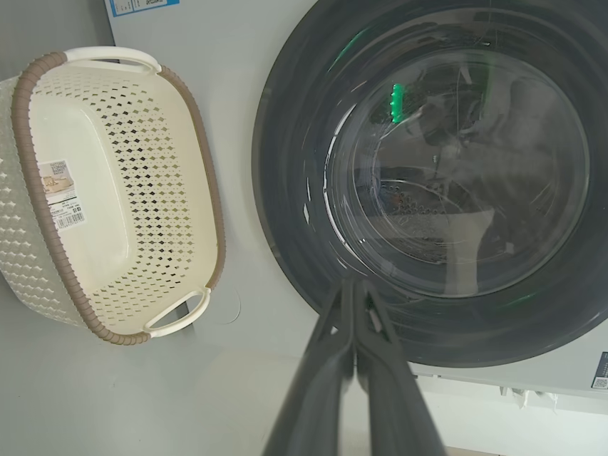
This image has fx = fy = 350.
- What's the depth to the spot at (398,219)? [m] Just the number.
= 0.449
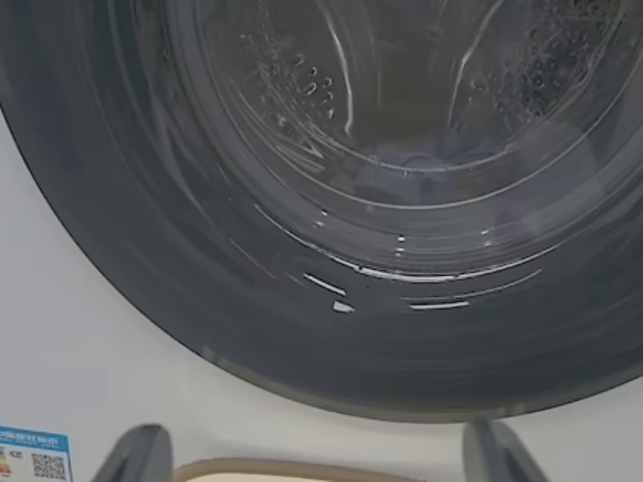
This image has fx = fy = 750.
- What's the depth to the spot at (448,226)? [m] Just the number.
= 0.481
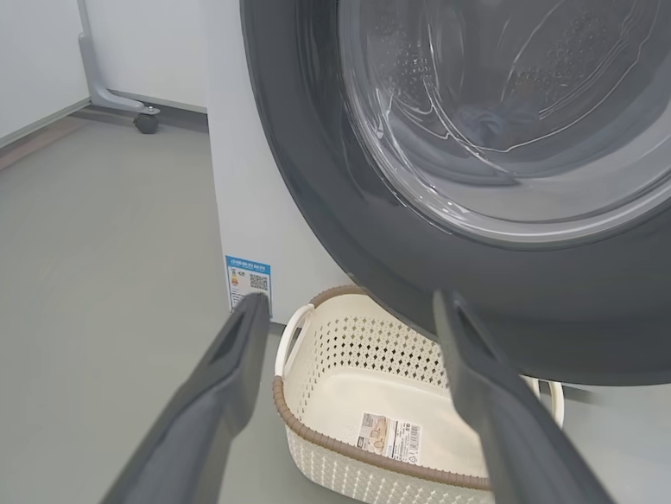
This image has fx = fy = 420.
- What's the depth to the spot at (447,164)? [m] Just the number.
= 0.448
